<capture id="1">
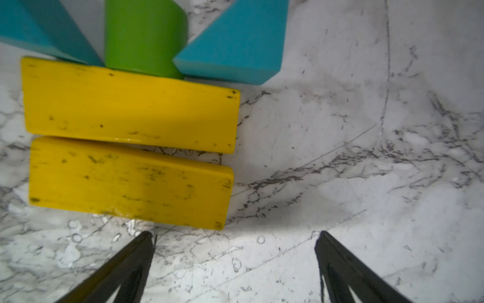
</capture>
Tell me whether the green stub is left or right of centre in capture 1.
Left.

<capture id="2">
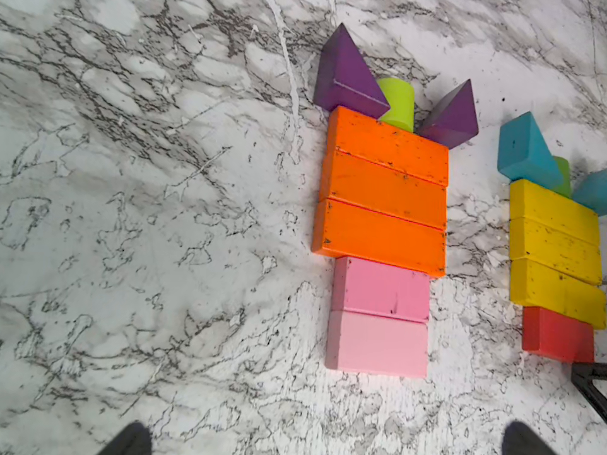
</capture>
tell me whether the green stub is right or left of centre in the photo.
Right.

